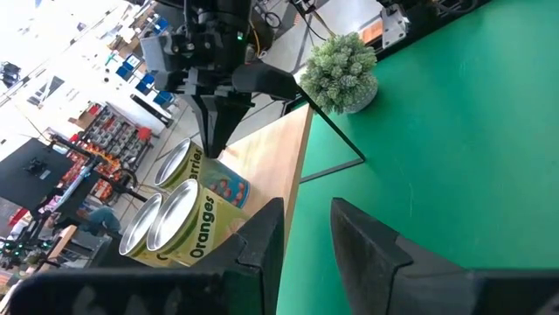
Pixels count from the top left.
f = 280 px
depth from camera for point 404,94 Around 0.501 m.
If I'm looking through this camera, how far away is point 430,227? Around 0.336 m.
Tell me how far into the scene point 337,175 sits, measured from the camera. Around 0.500 m.
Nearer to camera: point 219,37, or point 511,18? Point 219,37.
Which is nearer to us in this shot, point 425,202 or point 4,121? Point 425,202.
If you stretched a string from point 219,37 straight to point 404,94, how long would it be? Around 0.353 m.
